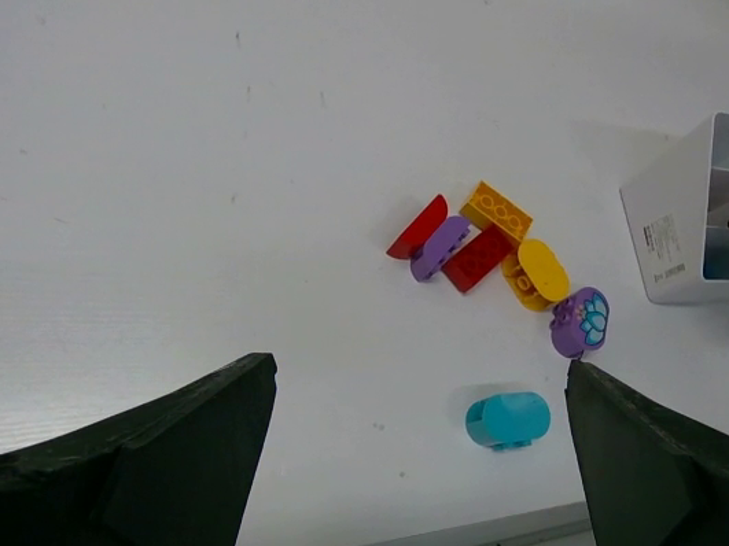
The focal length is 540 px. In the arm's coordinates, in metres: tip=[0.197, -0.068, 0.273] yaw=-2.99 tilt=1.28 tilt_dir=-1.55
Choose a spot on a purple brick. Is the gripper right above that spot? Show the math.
Purple brick: pixel (429, 259)
Spot straight below the gripper: (278, 459)
Offset right in the picture: about 0.097 m
Offset up in the picture: about 0.160 m
Picture right, in the arm's axes = (cos(yaw), sin(yaw)) = (cos(-2.99), sin(-2.99)) = (-0.989, -0.151)
Picture up, in the arm's axes = (-sin(yaw), cos(yaw)) = (0.151, -0.989)
Move = offset right * picture right + offset up * picture up = 0.097 * (-0.989, -0.151) + 0.160 * (0.151, -0.989) = (-0.072, -0.173) m
Goal = tip + move = (0.197, -0.068) + (-0.072, -0.173) = (0.125, -0.241) m
Distance to move = sqrt((-0.072)^2 + (-0.173)^2) = 0.187 m
Lined up (within 0.02 m)? 0.187 >= 0.02, so no
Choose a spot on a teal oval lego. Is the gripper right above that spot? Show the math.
Teal oval lego: pixel (504, 421)
Spot straight below the gripper: (278, 459)
Offset right in the picture: about 0.165 m
Offset up in the picture: about 0.034 m
Picture right, in the arm's axes = (cos(yaw), sin(yaw)) = (cos(-2.99), sin(-2.99)) = (-0.989, -0.151)
Picture up, in the arm's axes = (-sin(yaw), cos(yaw)) = (0.151, -0.989)
Move = offset right * picture right + offset up * picture up = 0.165 * (-0.989, -0.151) + 0.034 * (0.151, -0.989) = (-0.158, -0.059) m
Goal = tip + move = (0.197, -0.068) + (-0.158, -0.059) = (0.039, -0.127) m
Distance to move = sqrt((-0.158)^2 + (-0.059)^2) = 0.169 m
Lined up (within 0.02 m)? 0.169 >= 0.02, so no
